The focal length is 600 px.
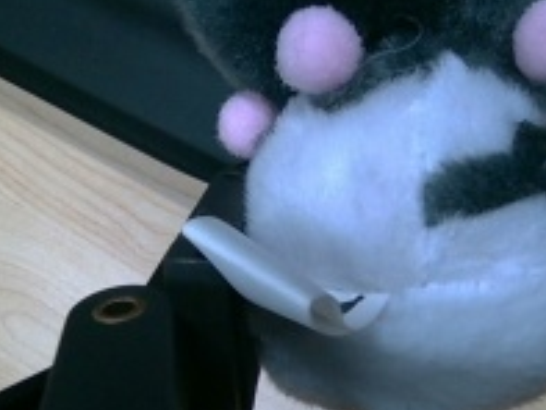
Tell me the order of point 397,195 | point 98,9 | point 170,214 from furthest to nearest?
point 98,9, point 170,214, point 397,195

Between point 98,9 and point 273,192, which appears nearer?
point 273,192

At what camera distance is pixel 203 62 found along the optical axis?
0.852 ft

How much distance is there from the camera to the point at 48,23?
28.6 centimetres

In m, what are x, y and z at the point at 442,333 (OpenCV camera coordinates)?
(0.019, 0.014, 0.066)

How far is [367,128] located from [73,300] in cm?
22.5

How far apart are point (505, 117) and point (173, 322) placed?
4.5 cm

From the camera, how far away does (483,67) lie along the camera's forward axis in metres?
0.065

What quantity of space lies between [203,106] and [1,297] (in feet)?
0.393

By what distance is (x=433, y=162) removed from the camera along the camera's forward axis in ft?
0.206

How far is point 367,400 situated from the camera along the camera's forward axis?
7.5 centimetres

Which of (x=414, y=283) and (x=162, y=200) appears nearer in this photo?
(x=414, y=283)

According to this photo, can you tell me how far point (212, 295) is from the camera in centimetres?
7.8

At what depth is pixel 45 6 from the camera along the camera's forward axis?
0.288 metres

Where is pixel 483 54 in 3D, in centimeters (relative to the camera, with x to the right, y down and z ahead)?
(2.4, -1.7, 6.5)

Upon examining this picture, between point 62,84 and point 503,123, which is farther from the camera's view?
point 62,84

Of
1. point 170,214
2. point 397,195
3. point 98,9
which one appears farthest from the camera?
point 98,9

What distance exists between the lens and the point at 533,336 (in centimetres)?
6.8

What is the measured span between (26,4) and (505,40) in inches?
10.85

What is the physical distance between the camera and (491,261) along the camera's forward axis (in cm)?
6.5

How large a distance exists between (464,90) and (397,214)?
0.016 metres

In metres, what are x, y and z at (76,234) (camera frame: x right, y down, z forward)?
(-0.082, 0.012, 0.269)
